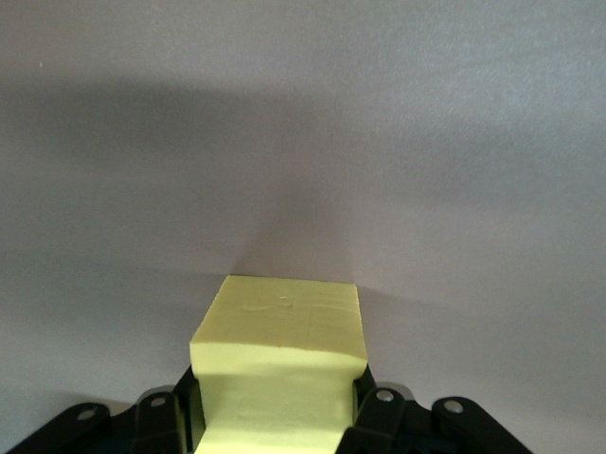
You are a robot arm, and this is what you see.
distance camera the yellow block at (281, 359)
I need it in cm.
approx. 12.4 cm
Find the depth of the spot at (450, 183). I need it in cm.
approx. 15.6 cm
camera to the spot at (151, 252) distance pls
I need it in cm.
approx. 17.5 cm
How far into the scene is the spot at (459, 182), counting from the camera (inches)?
approx. 6.1 in
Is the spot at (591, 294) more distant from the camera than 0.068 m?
yes
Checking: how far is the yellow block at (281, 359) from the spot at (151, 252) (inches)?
approx. 3.5 in
